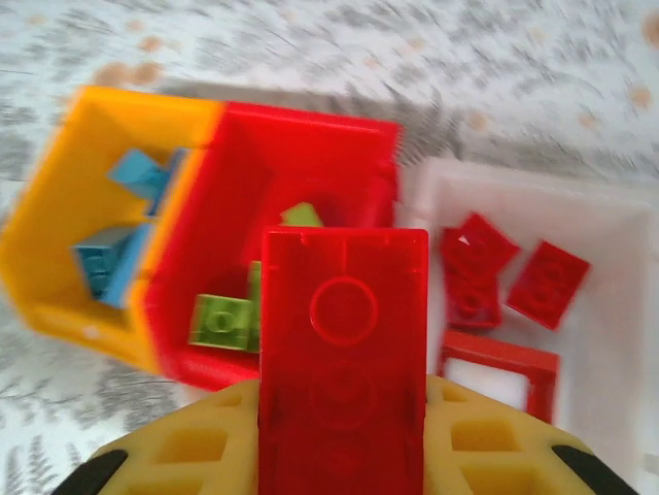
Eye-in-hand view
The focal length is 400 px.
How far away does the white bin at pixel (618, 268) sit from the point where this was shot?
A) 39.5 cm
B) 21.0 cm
B
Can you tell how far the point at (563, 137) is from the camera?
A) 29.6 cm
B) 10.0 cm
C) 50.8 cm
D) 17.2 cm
A
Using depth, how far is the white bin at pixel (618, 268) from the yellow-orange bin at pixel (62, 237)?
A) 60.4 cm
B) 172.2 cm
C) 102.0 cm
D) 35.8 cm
D
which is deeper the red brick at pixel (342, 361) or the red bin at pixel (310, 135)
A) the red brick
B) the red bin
B
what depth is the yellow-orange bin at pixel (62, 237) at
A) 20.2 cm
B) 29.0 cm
B
